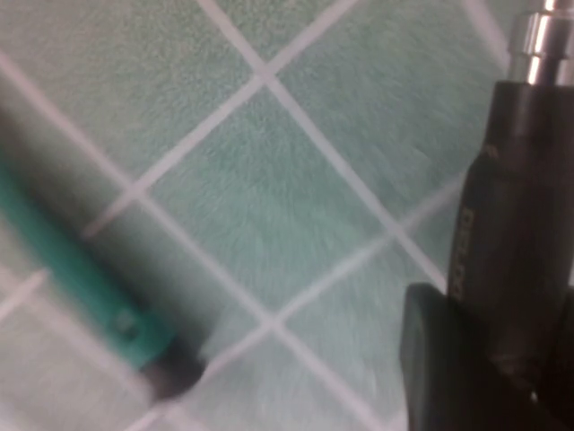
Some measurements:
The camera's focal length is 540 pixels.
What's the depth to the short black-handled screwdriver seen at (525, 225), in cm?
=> 9.8 cm
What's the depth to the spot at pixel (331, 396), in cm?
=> 19.9 cm
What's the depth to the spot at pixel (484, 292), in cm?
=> 10.2 cm
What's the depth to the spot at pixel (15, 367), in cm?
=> 19.0 cm
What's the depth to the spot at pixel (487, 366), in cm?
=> 8.2 cm
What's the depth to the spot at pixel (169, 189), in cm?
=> 17.5 cm
